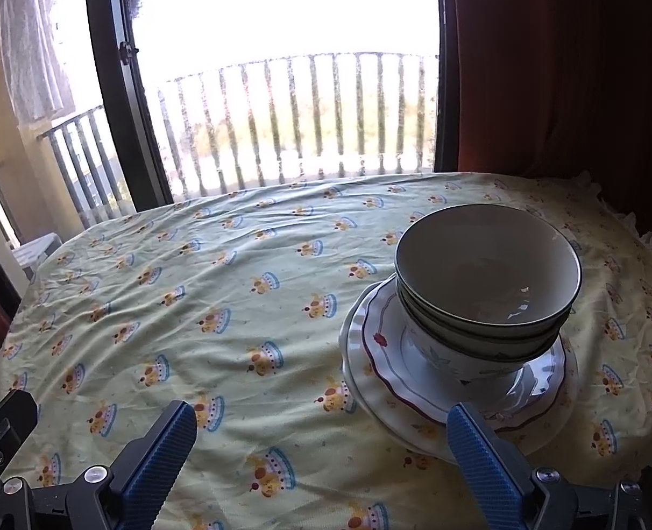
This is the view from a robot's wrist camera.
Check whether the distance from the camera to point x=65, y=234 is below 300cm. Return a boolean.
True
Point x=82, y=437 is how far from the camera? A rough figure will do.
Roughly 22cm
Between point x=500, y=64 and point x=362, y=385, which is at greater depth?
Point x=500, y=64
